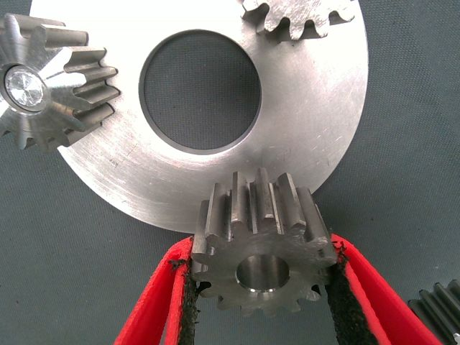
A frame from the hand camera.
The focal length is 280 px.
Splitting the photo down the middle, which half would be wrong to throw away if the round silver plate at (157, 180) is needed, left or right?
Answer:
Left
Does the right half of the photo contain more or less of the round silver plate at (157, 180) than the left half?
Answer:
Less
